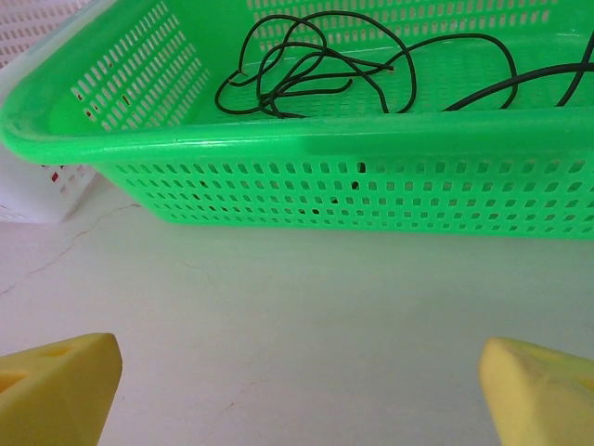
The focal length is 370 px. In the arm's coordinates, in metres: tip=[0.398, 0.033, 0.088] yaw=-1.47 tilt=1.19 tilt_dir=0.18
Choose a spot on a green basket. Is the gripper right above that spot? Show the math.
Green basket: at (116, 95)
Spot straight below the gripper: (333, 421)
Error right in the image ~ -0.126 m
Error up in the image ~ 0.183 m
Image right, in the arm's axes = (cos(yaw), sin(yaw)) = (cos(-1.47), sin(-1.47)) = (0.101, -0.995)
Image up, in the arm's axes = (-sin(yaw), cos(yaw)) = (0.995, 0.101)
Move = error right * image right + error up * image up = -0.126 * (0.101, -0.995) + 0.183 * (0.995, 0.101) = (0.169, 0.144) m
Goal = tip + move = (0.398, 0.033) + (0.169, 0.144) = (0.567, 0.177) m
Distance to move = sqrt(0.169**2 + 0.144**2) = 0.222 m
Lined up (within 0.02 m)? 0.222 >= 0.02, so no
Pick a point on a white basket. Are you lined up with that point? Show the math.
White basket: at (38, 194)
Spot straight below the gripper: (333, 421)
Error right in the image ~ -0.185 m
Error up in the image ~ 0.132 m
Image right, in the arm's axes = (cos(yaw), sin(yaw)) = (cos(-1.47), sin(-1.47)) = (0.101, -0.995)
Image up, in the arm's axes = (-sin(yaw), cos(yaw)) = (0.995, 0.101)
Move = error right * image right + error up * image up = -0.185 * (0.101, -0.995) + 0.132 * (0.995, 0.101) = (0.113, 0.197) m
Goal = tip + move = (0.398, 0.033) + (0.113, 0.197) = (0.511, 0.230) m
Distance to move = sqrt(0.113**2 + 0.197**2) = 0.227 m
Lined up (within 0.02 m)? 0.227 >= 0.02, so no
